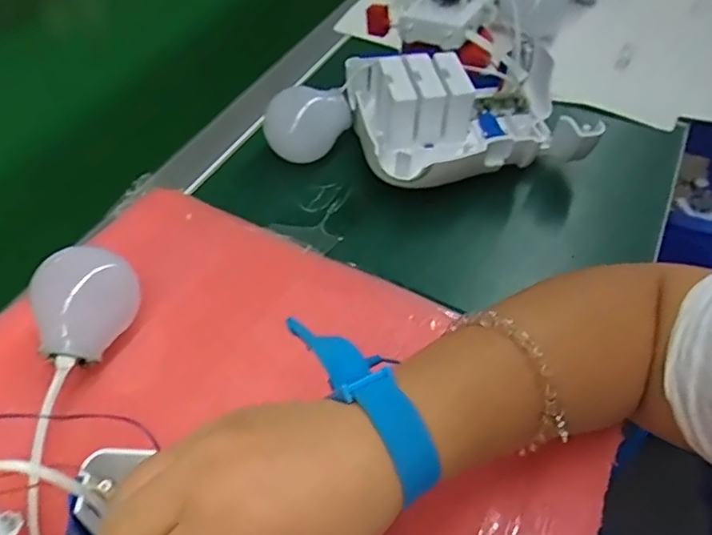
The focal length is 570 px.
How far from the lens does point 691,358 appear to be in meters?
0.264

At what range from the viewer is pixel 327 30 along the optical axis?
2.104 ft

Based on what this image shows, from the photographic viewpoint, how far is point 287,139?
1.533 ft

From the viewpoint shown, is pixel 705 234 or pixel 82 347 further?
pixel 705 234

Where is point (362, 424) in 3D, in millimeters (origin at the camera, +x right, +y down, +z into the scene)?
(2, 60, 219)

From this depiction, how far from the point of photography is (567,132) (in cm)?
45.4

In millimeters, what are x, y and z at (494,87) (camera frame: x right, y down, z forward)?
(130, -168, 533)

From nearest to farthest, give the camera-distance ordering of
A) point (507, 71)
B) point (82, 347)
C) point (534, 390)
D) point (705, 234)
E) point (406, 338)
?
point (534, 390) < point (82, 347) < point (406, 338) < point (507, 71) < point (705, 234)

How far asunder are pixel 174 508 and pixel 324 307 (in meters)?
0.207

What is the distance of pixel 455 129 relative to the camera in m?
0.474

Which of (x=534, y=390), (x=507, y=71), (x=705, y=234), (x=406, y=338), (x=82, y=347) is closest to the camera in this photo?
(x=534, y=390)

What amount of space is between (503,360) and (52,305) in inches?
9.97

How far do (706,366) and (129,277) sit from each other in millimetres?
316

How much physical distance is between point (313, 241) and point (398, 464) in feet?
0.809

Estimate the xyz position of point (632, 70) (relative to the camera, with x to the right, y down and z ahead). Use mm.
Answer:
(335, -239, 691)

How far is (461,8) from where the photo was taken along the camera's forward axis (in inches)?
20.16

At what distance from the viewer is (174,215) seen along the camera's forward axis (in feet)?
1.414

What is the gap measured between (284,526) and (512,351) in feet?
0.428

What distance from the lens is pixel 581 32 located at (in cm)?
76.7

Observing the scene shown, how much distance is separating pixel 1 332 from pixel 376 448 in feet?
0.886

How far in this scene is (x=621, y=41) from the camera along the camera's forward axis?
66.0cm

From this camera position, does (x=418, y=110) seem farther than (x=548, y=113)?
No

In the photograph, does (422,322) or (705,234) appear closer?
(422,322)
